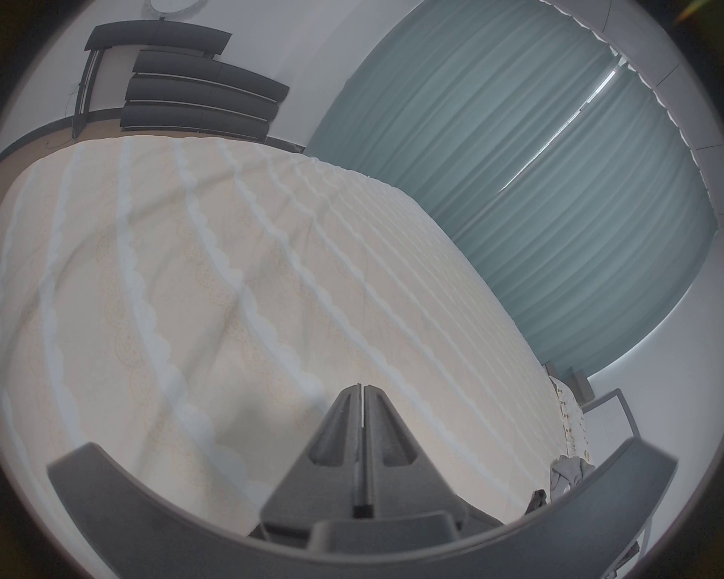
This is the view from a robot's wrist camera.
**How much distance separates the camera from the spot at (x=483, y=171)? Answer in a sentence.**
It's roughly 1050 millimeters from the lens.

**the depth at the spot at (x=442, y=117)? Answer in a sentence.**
Its depth is about 1051 millimeters.

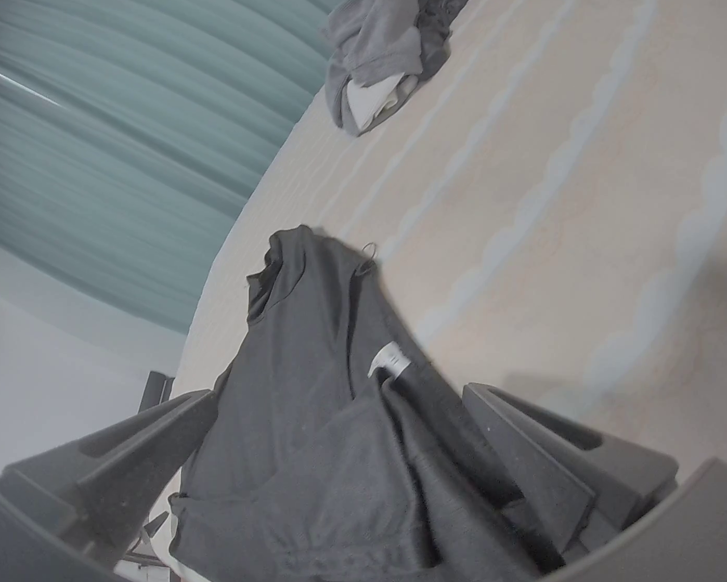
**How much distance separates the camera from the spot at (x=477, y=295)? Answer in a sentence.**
It's roughly 141 millimeters from the lens.

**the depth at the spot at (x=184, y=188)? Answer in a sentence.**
Its depth is about 1386 millimeters.

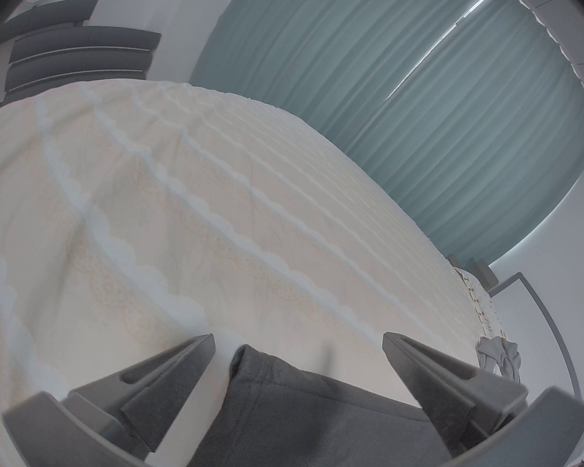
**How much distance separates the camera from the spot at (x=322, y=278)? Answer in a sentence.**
It's roughly 174 millimeters from the lens.

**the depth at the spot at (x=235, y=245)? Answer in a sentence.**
Its depth is about 142 millimeters.

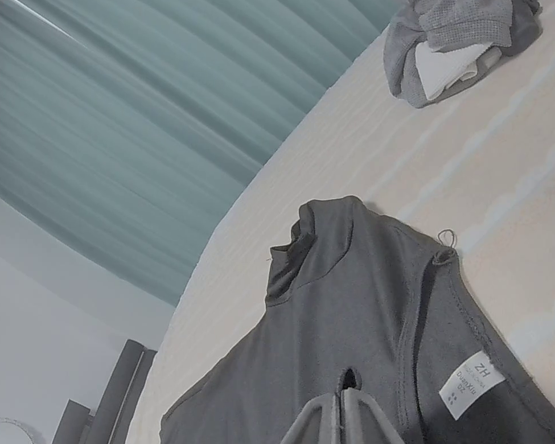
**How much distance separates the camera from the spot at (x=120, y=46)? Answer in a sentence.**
It's roughly 1413 millimeters from the lens.

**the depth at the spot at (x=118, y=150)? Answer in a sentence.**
Its depth is about 1792 millimeters.

